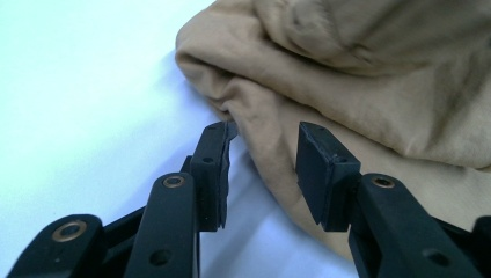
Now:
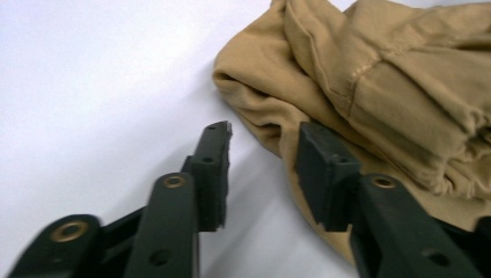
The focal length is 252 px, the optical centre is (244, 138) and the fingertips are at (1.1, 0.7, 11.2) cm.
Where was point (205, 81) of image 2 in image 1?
[171, 68]
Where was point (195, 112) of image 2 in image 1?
[164, 104]
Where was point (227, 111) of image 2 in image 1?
[198, 101]
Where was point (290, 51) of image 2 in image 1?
[262, 28]
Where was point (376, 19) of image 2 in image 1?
out of view
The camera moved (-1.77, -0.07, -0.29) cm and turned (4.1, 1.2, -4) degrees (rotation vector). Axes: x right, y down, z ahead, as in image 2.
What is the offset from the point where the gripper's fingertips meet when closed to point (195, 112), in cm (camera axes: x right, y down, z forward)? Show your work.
Match in image 1: (164, 104)
Lens distortion: small
Corrected for the turn = (164, 104) rotated by (-4.1, -1.2, 4) degrees = (161, 116)
Parallax in x = 161 - 195 = -34 px
Pixels from centre = 161 - 244 = -83 px
Depth = (focal length × move right - pixels from centre × move ahead) / parallax = (252 × (-1.77) - (-83) × (-0.29)) / (-34) = (-446.04 - 24.07) / (-34) = -470.11 / (-34) = 13.8 cm
Right of the camera = (x - centre x) × depth / focal length = (195 - 244) × 13.8 / 252 = -2.7 cm
Down from the camera = (y - centre y) × depth / focal length = (112 - 138) × 13.8 / 252 = -1.4 cm
From the fingertips = (right, down, depth) - fingertips = (-2.7, -1.4, 13.8) - (1.1, 0.7, 11.2) = (-3.8, -2.1, 2.6) cm
Would the fingertips close on that exact spot? no
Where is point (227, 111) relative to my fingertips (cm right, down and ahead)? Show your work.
Match in image 1: (198, 101)
Lens distortion: small
Corrected for the turn = (198, 101) rotated by (-4.1, -1.2, 4) degrees = (195, 116)
Parallax in x = 195 - 227 = -32 px
Pixels from centre = 195 - 244 = -49 px
Depth = (focal length × move right - pixels from centre × move ahead) / parallax = (252 × (-1.77) - (-49) × (-0.29)) / (-32) = (-446.04 - 14.21) / (-32) = -460.25 / (-32) = 14.4 cm
Right of the camera = (x - centre x) × depth / focal length = (227 - 244) × 14.4 / 252 = -1.0 cm
Down from the camera = (y - centre y) × depth / focal length = (111 - 138) × 14.4 / 252 = -1.5 cm
From the fingertips = (right, down, depth) - fingertips = (-1.0, -1.5, 14.4) - (1.1, 0.7, 11.2) = (-2.1, -2.2, 3.2) cm
Would the fingertips close on that exact spot? no
